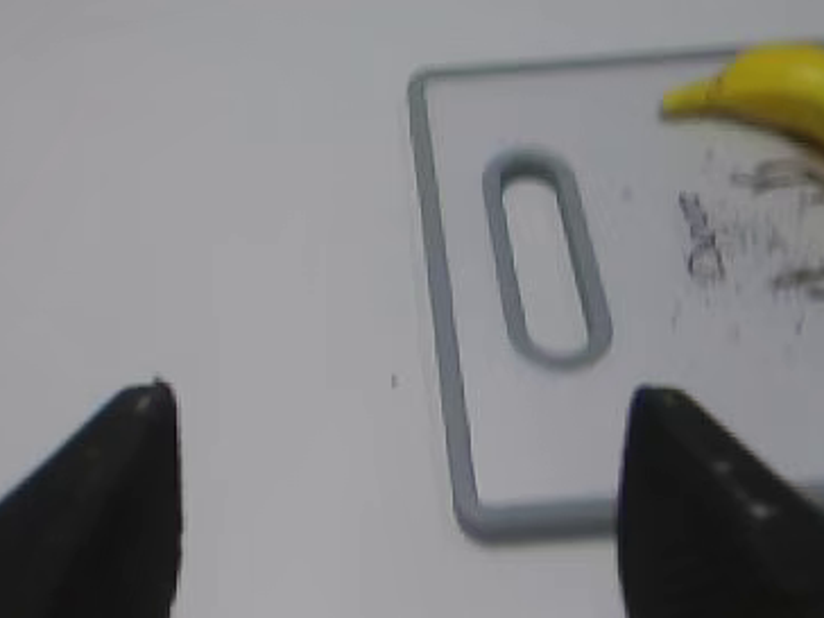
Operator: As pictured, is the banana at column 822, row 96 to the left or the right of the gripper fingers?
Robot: right
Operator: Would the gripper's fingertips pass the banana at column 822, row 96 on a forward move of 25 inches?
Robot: yes
